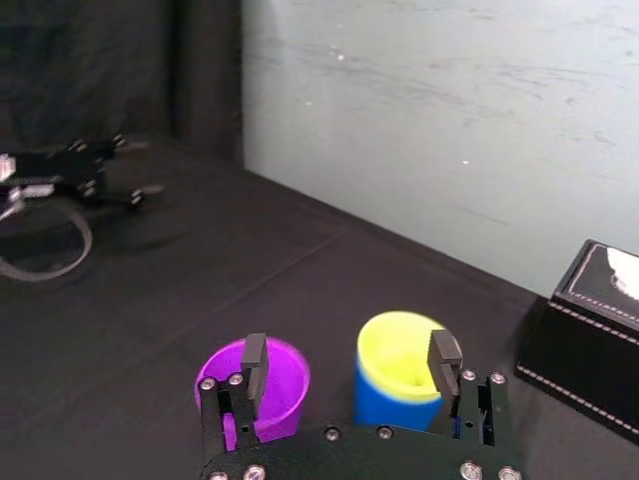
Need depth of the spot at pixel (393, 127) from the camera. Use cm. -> about 80.0 cm
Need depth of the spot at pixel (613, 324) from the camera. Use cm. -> about 28.2 cm
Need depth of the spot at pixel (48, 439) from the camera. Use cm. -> about 27.1 cm
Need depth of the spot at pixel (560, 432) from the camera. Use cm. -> about 30.7 cm
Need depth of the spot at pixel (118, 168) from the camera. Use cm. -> about 68.8 cm
